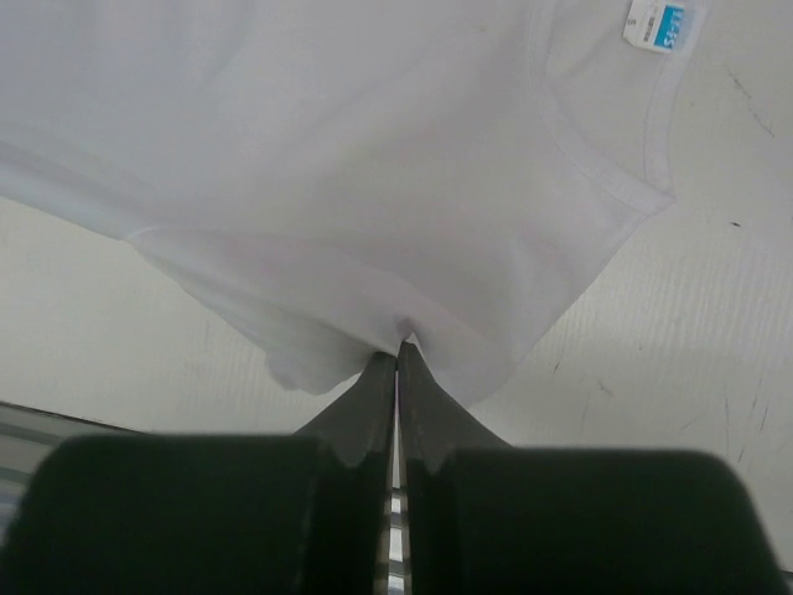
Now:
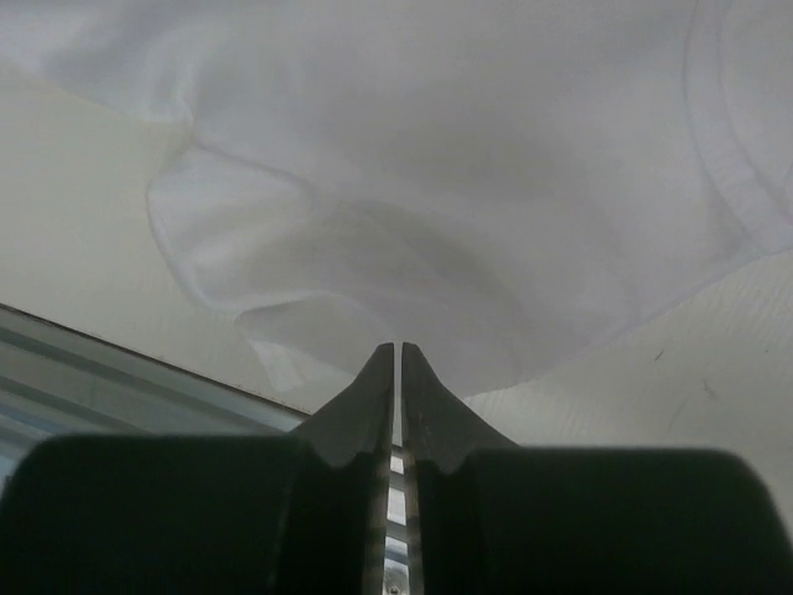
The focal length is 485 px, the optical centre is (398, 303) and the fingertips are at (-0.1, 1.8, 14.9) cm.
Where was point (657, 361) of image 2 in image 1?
[556, 371]
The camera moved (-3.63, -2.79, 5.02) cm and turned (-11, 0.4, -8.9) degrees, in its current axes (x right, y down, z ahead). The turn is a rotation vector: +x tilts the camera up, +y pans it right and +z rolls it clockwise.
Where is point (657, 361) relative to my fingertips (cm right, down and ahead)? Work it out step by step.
Same point in image 1: (556, 371)
Lens distortion: small
With the camera's turn undone = (556, 371) rotated by (11, -0.4, 8.9) degrees = (545, 301)
Parallax in x = 545 − 657 = -112 px
Pixels from centre = 545 − 398 = 147 px
Depth = (focal length × move right − pixels from centre × move ahead) / parallax = (485 × (-3.63) − 147 × 5.02) / (-112) = (-1760.55 − 737.94) / (-112) = -2498.49 / (-112) = 22.3 cm
Right of the camera = (x − centre x) × depth / focal length = (657 − 398) × 22.3 / 485 = 11.9 cm
Down from the camera = (y − centre y) × depth / focal length = (361 − 303) × 22.3 / 485 = 2.7 cm
From the fingertips = (right, down, depth) − fingertips = (11.9, 2.7, 22.3) − (-0.1, 1.8, 14.9) = (12.0, 0.9, 7.4) cm
Would the fingertips close on that exact spot? no
